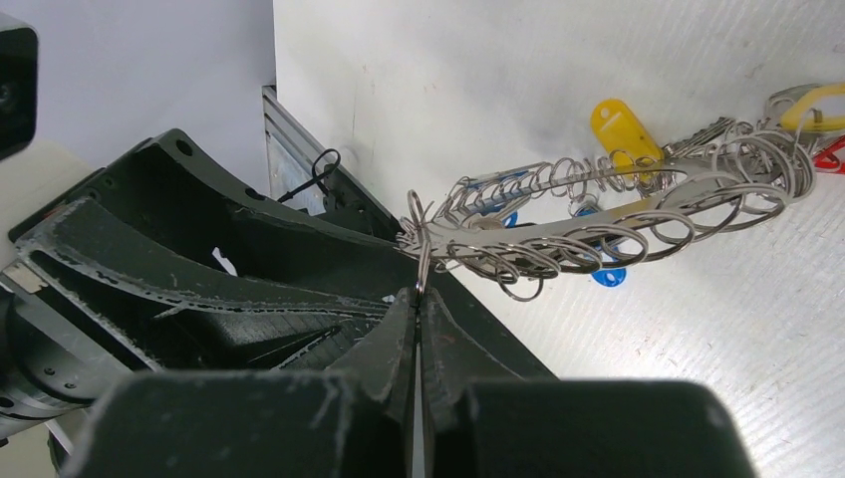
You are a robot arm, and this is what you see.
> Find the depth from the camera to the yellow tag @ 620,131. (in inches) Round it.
9 in
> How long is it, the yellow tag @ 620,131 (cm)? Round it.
4 cm
